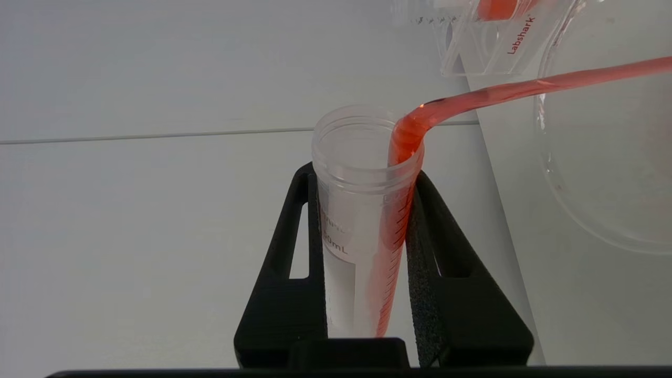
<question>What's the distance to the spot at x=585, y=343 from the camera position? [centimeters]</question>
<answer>27.0 cm</answer>
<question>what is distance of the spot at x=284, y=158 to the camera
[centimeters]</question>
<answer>41.3 cm</answer>
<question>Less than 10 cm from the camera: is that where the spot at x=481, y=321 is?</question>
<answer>yes</answer>
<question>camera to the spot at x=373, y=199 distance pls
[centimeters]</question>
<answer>10.5 cm</answer>
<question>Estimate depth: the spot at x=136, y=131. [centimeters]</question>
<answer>42.6 cm</answer>
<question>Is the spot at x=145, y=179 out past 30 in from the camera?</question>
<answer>no</answer>
